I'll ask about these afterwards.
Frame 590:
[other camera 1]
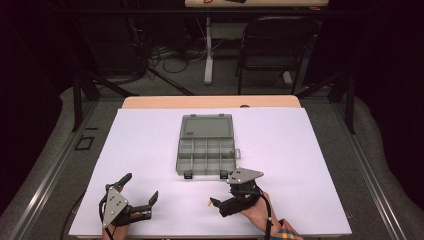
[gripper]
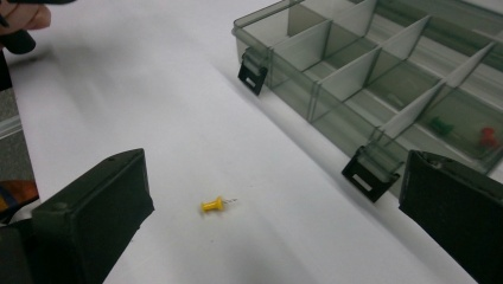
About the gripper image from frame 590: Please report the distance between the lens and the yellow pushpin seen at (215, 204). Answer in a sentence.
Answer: I'd estimate 16.0 cm.
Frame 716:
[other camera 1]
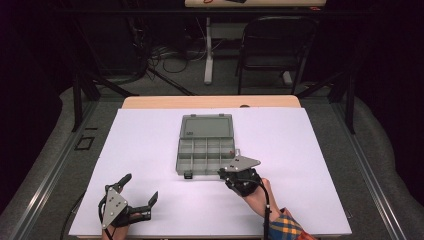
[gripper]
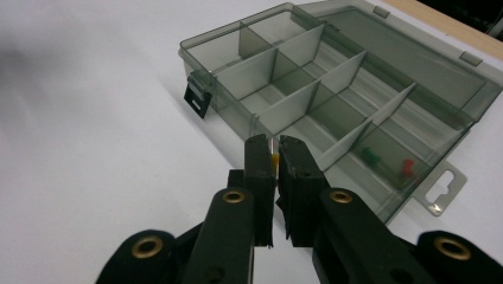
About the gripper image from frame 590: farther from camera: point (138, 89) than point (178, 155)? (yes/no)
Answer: Yes.
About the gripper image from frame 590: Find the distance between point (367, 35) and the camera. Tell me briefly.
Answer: 25.9 cm from the camera.
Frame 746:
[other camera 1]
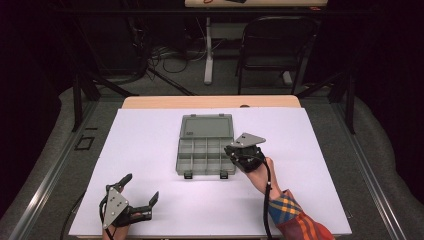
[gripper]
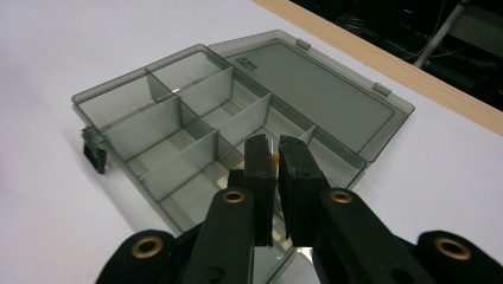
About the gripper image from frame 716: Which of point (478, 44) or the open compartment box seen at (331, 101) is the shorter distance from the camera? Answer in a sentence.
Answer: The open compartment box seen at (331, 101) is in front.
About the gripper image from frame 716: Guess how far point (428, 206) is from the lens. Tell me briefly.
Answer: Maybe 15.1 cm.
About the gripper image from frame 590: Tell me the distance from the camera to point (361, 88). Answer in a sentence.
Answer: The depth is 21.5 cm.
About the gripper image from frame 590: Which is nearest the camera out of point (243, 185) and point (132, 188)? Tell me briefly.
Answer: Point (132, 188), it seems.
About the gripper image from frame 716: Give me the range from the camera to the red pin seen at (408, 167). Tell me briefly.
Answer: About 17.1 cm from the camera.
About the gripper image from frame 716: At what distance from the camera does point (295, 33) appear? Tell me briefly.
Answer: 27.5 cm, roughly.
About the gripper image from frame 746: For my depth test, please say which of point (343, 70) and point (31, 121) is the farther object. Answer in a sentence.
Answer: I think point (343, 70).
